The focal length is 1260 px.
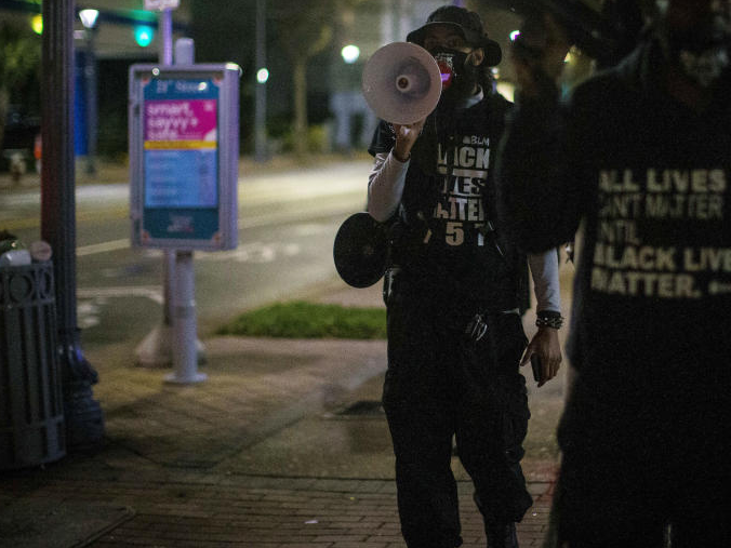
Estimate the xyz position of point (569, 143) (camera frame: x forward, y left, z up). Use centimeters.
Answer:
(291, -47, 30)

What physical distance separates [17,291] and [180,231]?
8.43 ft

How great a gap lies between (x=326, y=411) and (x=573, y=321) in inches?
196

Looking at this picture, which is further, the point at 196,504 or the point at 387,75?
the point at 196,504

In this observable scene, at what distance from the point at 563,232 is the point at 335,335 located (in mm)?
7556

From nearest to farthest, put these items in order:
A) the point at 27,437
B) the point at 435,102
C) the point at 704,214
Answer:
the point at 704,214 < the point at 435,102 < the point at 27,437

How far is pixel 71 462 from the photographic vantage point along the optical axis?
678 cm

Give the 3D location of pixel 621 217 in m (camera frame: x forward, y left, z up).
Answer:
(2.83, -0.58, 0.13)

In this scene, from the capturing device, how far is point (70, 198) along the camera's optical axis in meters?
6.97

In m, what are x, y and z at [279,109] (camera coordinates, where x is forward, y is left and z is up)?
(65.87, 4.48, 8.58)

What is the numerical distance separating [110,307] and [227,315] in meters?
1.29

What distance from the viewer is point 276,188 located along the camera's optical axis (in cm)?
3484

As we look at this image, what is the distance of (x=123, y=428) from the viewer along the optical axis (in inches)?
294

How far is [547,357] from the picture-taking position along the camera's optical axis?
170 inches

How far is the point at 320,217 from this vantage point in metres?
24.2

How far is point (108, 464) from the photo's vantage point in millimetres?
6753

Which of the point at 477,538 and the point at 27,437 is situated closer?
the point at 477,538

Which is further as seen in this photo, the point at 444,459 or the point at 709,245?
the point at 444,459

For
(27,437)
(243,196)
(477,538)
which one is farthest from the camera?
(243,196)

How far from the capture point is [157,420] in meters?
7.67

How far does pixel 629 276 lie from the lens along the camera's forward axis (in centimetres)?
280

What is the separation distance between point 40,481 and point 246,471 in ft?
3.37

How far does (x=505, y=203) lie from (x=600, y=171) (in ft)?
0.87
